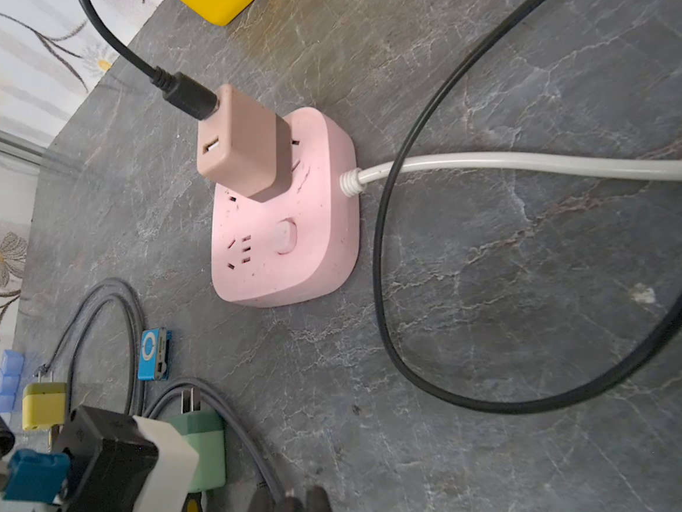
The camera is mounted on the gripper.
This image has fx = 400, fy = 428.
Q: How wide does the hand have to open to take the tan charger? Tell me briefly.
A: The tan charger is approximately 51mm in width.
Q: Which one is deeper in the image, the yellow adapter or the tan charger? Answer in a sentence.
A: Of the tan charger and the yellow adapter, the one with the larger depth is the yellow adapter.
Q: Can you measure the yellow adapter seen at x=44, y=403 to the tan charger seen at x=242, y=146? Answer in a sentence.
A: The segment joining the yellow adapter and the tan charger has a length of 407mm.
